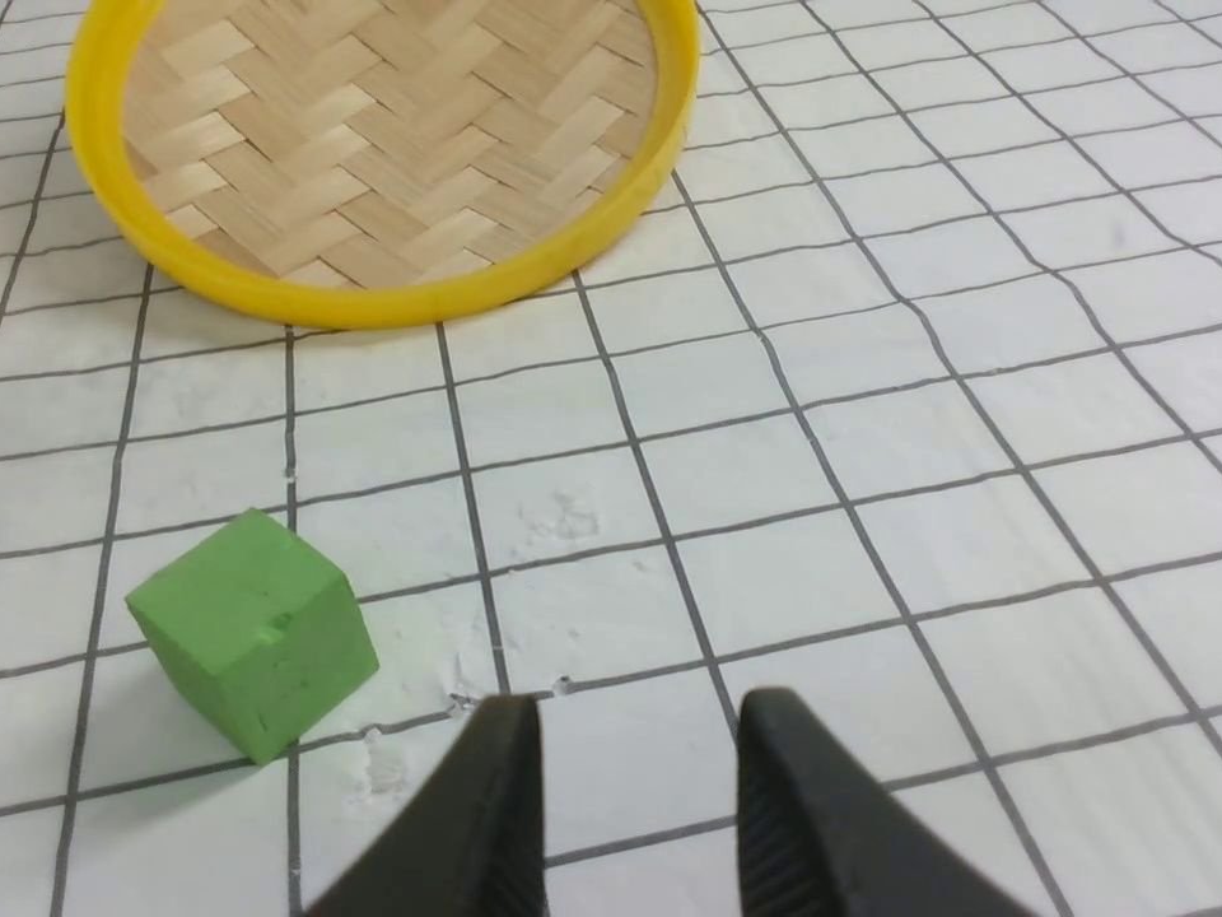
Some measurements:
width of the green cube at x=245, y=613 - 4.4 centimeters
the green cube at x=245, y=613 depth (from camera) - 22.9 centimeters
